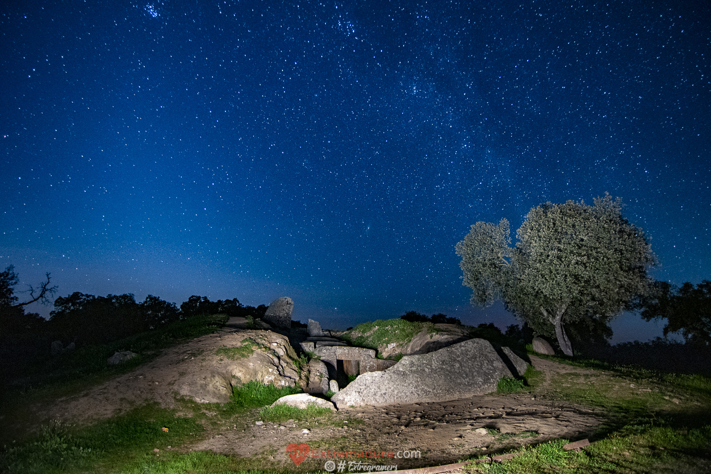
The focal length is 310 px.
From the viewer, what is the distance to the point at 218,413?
12.3m

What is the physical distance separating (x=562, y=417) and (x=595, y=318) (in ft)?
68.1

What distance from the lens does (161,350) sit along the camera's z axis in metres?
16.4

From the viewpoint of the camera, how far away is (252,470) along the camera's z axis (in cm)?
745

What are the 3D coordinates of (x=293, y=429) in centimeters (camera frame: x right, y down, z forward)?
(-210, 651, 1048)

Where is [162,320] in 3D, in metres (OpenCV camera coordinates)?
(-21.88, 9.56, 35.09)

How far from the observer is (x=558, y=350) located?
24832 mm

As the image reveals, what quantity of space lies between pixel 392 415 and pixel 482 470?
576cm

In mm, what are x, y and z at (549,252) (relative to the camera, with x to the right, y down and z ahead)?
(13213, 1076, 21215)

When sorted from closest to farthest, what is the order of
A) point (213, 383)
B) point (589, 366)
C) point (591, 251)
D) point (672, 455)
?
point (672, 455) < point (213, 383) < point (589, 366) < point (591, 251)

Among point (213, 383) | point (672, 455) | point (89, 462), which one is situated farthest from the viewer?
point (213, 383)

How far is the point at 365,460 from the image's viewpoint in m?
7.65

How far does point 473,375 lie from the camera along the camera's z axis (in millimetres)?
14356

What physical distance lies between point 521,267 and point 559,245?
3433mm

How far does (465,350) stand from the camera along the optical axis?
50.5ft

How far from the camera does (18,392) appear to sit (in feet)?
40.8

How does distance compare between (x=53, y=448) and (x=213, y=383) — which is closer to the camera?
(x=53, y=448)

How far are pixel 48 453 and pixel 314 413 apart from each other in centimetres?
762

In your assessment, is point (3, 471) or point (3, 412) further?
point (3, 412)

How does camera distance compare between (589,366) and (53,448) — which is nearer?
(53,448)

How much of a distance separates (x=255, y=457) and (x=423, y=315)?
35.7 metres

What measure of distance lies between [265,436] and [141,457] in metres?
3.36

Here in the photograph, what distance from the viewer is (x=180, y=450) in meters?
9.09
